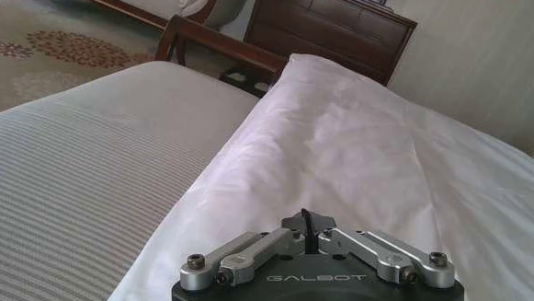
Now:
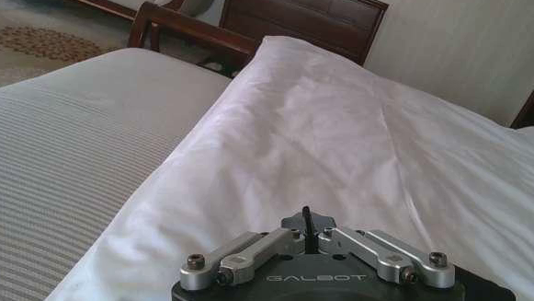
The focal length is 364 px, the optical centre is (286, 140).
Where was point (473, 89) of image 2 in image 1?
[501, 112]
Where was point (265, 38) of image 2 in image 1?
[292, 56]
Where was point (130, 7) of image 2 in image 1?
[159, 16]
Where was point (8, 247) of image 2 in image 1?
[24, 284]
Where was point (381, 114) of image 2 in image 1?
[413, 149]
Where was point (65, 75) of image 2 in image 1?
[92, 90]
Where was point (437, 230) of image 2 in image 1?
[479, 298]
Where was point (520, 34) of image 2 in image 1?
out of view
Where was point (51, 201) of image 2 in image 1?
[70, 231]
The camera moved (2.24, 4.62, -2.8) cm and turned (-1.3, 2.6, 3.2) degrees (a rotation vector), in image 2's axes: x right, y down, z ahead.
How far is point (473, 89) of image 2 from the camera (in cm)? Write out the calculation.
Same point in image 1: (501, 112)
Lens distortion: small
Corrected for the turn = (501, 112) rotated by (1.3, -2.6, -3.2) degrees = (478, 93)
Disparity in x = 478 − 473 = 5 px, too small to triangulate
Depth ≈ 325.8 cm
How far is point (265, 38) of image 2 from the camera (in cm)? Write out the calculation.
Same point in image 1: (292, 56)
Lens distortion: small
Corrected for the turn = (292, 56) rotated by (1.3, -2.6, -3.2) degrees = (271, 47)
Disparity in y = 47 − 38 = 9 px, too small to triangulate
Depth ≈ 140.2 cm
